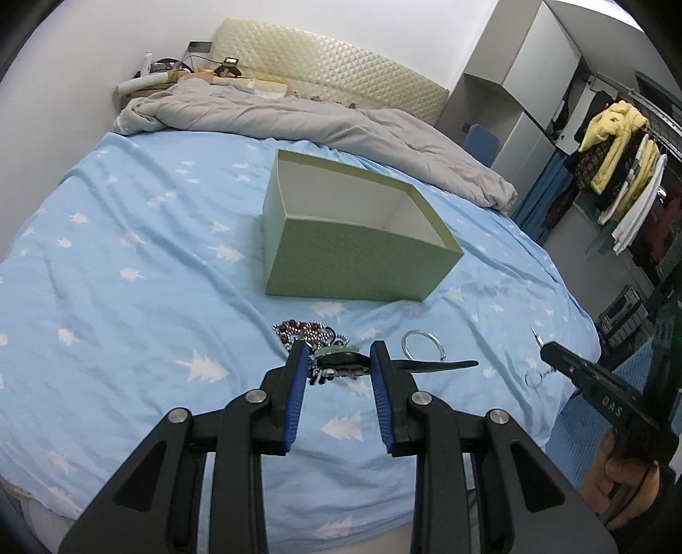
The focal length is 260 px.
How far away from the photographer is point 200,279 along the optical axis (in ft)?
0.88

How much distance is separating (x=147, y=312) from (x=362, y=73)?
1866mm

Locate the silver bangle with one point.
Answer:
(424,345)

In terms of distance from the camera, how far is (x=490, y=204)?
961mm

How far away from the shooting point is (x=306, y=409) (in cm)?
21.3

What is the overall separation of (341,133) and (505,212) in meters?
0.88

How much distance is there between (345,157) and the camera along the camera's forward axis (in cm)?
71.4

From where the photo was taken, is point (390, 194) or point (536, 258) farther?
point (536, 258)

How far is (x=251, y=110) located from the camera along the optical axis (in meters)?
0.60

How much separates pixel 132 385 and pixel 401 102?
6.782 ft

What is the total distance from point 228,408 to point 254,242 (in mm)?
301

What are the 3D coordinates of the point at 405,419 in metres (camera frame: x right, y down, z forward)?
(0.020, 0.041, 0.068)

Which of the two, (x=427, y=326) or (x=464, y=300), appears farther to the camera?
(x=464, y=300)

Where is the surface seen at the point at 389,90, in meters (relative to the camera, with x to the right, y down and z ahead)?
(0.368, -1.344, 1.474)

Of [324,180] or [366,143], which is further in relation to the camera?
[366,143]

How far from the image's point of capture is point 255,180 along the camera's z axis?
457 mm

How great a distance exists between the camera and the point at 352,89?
56.56 inches

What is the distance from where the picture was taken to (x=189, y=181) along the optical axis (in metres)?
0.39
